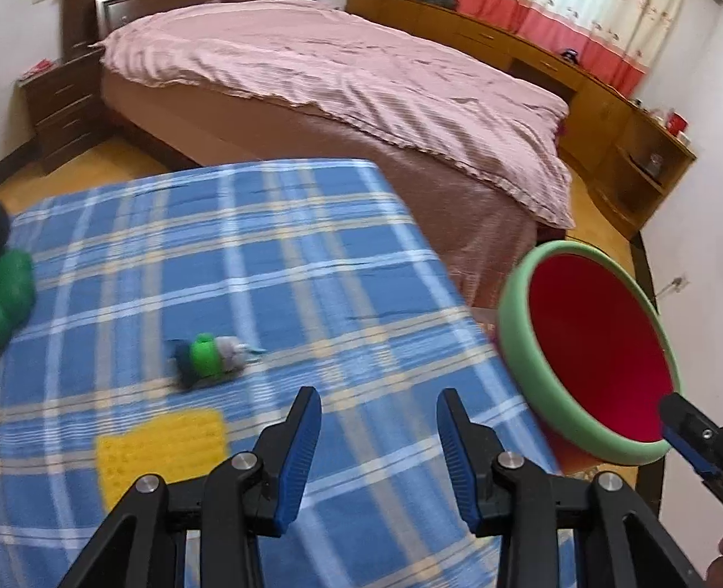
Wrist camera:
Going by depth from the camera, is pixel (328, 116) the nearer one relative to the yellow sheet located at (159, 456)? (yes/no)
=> no
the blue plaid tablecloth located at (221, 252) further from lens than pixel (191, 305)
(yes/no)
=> yes
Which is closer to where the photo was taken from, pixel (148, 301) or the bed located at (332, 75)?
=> pixel (148, 301)
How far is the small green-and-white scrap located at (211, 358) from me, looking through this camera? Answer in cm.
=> 18.1 cm
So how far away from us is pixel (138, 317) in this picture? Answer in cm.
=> 20.3 cm
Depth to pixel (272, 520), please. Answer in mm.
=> 62 mm
